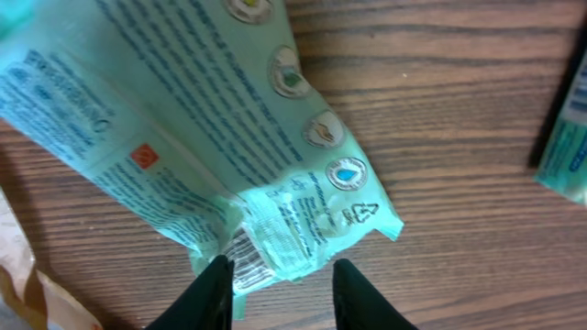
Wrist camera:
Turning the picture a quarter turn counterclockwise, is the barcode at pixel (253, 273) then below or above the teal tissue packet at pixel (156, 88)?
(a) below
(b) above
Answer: b
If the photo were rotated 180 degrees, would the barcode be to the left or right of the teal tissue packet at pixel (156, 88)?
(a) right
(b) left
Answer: b
